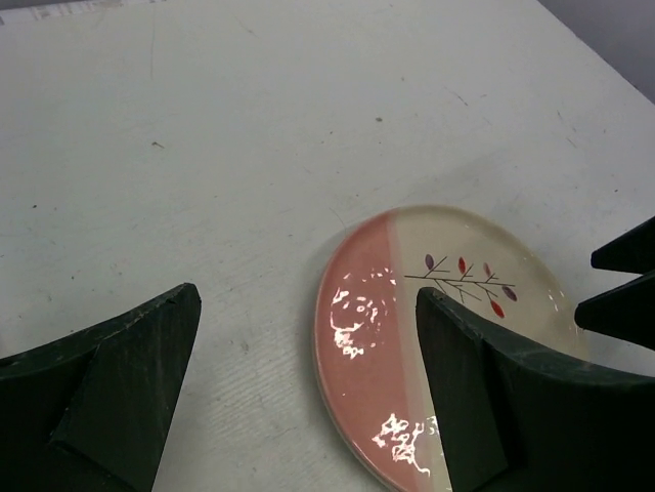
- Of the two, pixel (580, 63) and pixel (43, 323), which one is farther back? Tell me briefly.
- Pixel (580, 63) lies farther out.
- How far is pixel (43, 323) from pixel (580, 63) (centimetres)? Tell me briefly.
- About 66.2 cm apart.
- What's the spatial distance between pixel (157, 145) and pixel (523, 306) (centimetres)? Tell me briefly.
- 31.7 cm
